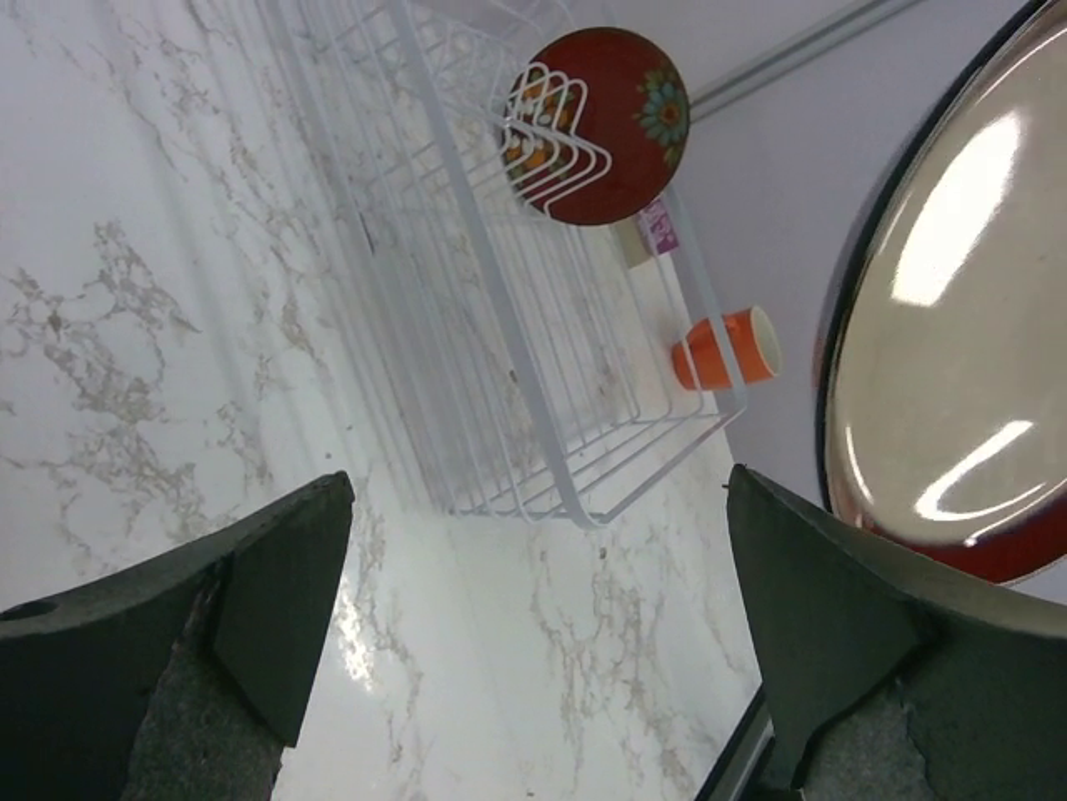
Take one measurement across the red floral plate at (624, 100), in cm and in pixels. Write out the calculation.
Actual size ≈ 14.9 cm
Edges: (514, 114), (685, 139)
Apparent size = √((685 − 514)² + (139 − 114)²) = 173 px
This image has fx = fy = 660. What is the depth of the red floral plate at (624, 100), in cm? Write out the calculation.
Depth = focal length × actual size ÷ apparent size = 660 × 14.9 ÷ 173 = 56.8 cm
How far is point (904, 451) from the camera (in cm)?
19.8
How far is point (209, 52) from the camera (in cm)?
35.7
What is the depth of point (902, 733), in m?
0.076
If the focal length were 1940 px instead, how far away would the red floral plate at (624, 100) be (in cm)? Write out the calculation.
Depth = focal length × actual size ÷ apparent size = 1940 × 14.9 ÷ 173 = 167.1 cm
